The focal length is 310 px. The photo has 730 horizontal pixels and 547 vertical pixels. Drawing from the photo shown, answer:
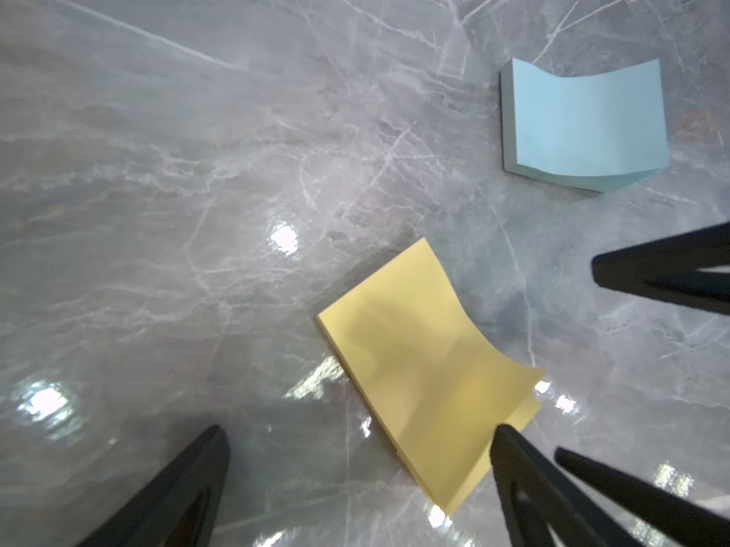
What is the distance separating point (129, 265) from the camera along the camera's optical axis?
0.094 metres

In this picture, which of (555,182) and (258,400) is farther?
(555,182)

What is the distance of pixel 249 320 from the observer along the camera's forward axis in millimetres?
105

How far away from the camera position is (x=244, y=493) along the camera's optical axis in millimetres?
100

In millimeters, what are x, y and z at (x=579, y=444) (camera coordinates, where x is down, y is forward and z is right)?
(79, 154, 106)

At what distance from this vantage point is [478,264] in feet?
0.466

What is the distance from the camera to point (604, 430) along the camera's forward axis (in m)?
0.160

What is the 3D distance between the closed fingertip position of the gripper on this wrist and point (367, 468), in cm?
2.7

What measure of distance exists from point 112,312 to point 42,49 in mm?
78

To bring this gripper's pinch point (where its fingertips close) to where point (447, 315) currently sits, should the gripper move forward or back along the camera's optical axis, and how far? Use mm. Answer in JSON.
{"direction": "forward", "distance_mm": 27}

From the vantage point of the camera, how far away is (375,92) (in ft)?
0.430

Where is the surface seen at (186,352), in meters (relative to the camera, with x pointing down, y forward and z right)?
(0.023, 0.098, -0.057)

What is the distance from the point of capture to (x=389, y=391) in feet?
0.366

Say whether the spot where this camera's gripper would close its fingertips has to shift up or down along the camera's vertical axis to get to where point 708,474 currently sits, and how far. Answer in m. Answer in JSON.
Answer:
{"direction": "down", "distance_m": 0.063}

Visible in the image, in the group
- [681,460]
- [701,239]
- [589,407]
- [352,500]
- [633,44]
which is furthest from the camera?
[633,44]

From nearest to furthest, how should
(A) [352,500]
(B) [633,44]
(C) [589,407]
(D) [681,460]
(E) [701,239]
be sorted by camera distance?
(E) [701,239] < (A) [352,500] < (C) [589,407] < (D) [681,460] < (B) [633,44]

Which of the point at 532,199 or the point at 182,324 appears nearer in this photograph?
the point at 182,324

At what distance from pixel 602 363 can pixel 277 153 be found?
188 mm

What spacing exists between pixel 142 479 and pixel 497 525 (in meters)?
0.136

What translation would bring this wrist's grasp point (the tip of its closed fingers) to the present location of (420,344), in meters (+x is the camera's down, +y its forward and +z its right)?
(-0.024, 0.022, 0.022)

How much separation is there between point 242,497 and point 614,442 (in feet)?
0.594

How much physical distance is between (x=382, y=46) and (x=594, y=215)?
0.470 feet

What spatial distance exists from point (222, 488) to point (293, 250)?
7.2 cm

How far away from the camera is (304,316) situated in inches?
4.40

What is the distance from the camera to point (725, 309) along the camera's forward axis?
9.6 cm

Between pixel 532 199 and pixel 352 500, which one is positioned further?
pixel 532 199

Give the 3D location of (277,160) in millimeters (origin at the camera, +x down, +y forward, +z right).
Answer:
(-40, 113, -33)
